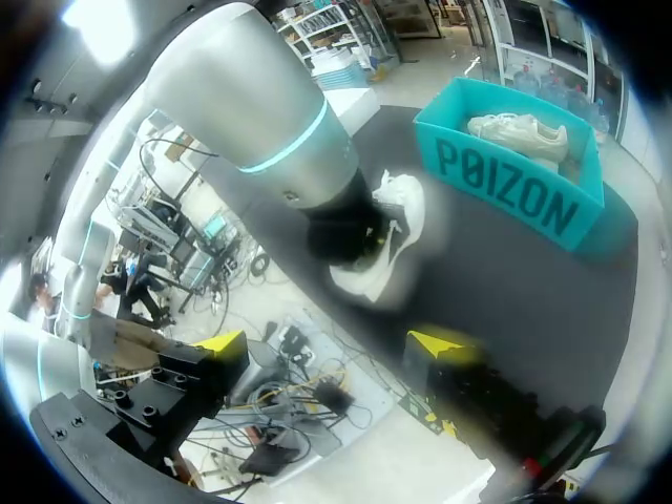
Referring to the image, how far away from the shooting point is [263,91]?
3.81 inches

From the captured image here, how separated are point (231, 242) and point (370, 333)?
194.4 centimetres

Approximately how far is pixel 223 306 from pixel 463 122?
6.755ft

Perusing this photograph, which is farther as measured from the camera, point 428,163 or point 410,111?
point 410,111

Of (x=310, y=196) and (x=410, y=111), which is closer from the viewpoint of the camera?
(x=310, y=196)

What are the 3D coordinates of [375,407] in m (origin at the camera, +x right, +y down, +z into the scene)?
(0.221, 0.727, 0.854)

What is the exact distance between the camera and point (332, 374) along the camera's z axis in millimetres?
1004

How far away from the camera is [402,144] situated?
56.5 cm

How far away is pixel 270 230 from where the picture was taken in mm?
665

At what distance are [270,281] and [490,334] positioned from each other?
1531mm

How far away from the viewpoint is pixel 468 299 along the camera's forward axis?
332 mm

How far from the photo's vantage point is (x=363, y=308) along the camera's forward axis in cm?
42.3

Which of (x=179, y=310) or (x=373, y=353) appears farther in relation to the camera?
(x=179, y=310)

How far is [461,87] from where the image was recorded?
15.47 inches

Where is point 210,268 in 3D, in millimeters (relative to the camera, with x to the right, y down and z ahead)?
(-1164, 131, 1964)

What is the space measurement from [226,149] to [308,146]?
0.187 ft

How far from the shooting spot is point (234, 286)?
181.6 cm

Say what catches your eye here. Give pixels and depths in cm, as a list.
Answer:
- teal cardboard shoebox (503,200): 33.1 cm
